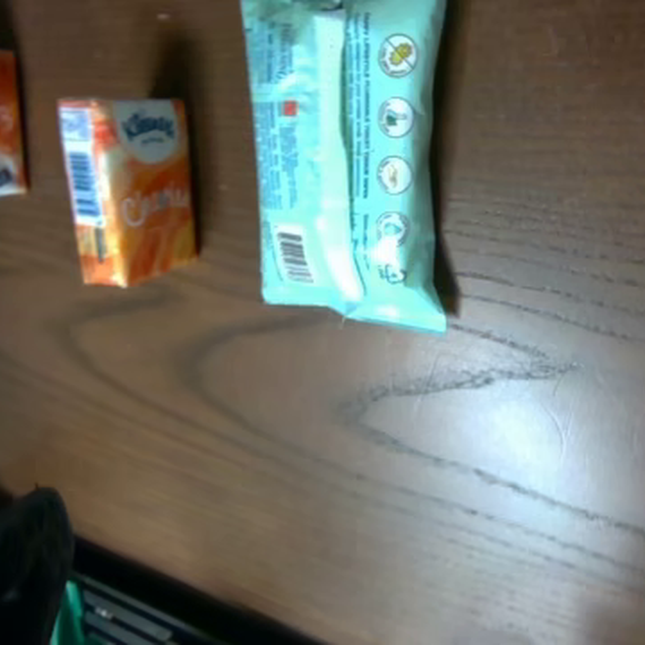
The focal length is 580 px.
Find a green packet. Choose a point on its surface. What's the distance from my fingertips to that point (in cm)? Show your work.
Where the fingertips would meet: at (350, 533), depth ≈ 9.5 cm
Green packet: at (343, 54), depth ≈ 19.3 cm
Ahead = object depth - fingertip depth = 19.3 - 9.5 = 9.8 cm
Right of the fingertips ≈ -0.3 cm
Down from the fingertips ≈ -12.3 cm
Total distance = √(ahead² + right² + down²) = √(9.8² + (-0.3)² + (-12.3)²) = 15.7 cm
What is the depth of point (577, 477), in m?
0.232
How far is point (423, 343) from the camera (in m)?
0.244
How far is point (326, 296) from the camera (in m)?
0.242
